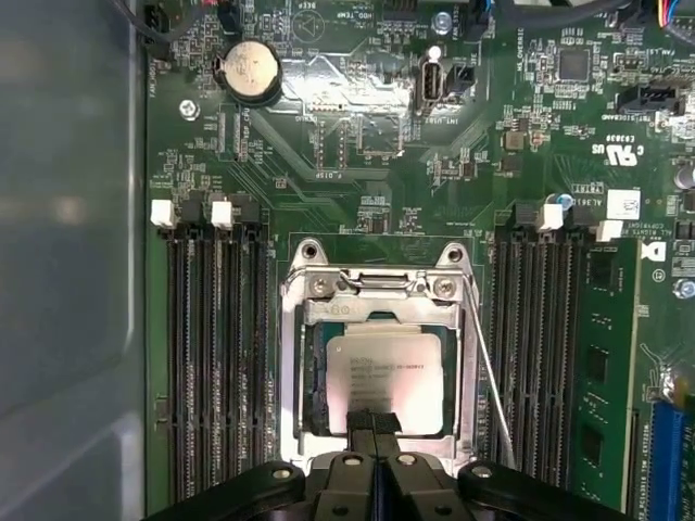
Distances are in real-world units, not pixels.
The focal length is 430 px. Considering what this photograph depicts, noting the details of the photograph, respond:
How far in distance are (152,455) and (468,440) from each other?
4.95 inches

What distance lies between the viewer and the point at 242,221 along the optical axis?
0.484 feet

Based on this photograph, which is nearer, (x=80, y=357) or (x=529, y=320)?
(x=80, y=357)

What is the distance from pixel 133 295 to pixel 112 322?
0.02 meters

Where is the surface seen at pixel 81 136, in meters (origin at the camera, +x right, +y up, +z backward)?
(-0.080, 0.039, -0.128)

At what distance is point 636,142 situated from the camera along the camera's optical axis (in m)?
0.17

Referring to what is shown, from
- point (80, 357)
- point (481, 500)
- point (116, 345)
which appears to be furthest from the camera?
point (116, 345)

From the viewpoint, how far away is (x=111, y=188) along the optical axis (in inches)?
5.74

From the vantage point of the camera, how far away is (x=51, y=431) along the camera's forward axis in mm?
117

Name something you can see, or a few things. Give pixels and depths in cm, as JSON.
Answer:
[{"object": "black-framed socket", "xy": [300, 359], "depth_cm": 16.7}, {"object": "cpu", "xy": [386, 370], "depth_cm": 16.2}]

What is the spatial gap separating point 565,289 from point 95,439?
0.18 meters

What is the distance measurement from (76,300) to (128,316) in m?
0.03

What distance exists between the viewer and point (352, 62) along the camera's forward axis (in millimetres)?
164

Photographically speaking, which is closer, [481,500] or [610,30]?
[481,500]

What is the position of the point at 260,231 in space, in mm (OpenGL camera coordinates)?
(-31, 12, -153)

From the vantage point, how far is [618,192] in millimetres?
169

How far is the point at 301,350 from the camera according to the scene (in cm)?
16.6

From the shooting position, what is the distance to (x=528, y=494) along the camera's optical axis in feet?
0.32
